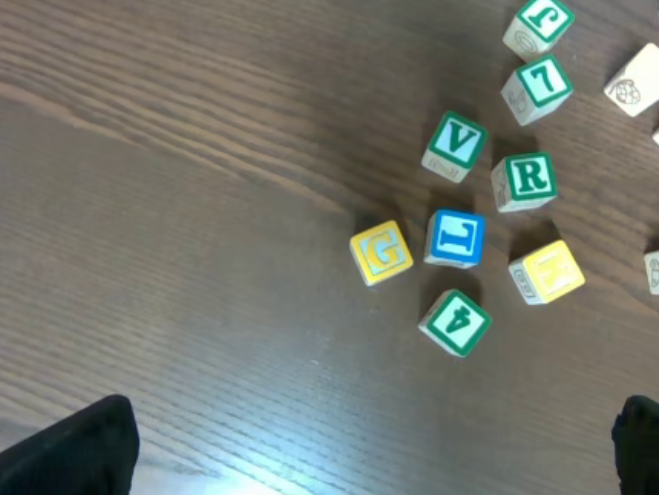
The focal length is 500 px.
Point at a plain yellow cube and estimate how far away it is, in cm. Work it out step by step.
Pixel: (549, 273)
Endpoints: (518, 288), (576, 259)
Apparent size = √((576 − 518)² + (288 − 259)²) = 65 px
Physical size ≈ 3.9 cm
Distance from the camera = focal length × physical size ÷ apparent size = 500 × 3.9 ÷ 65 = 30.0 cm
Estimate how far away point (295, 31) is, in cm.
35.3
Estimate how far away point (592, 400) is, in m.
0.327
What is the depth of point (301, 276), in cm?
32.9
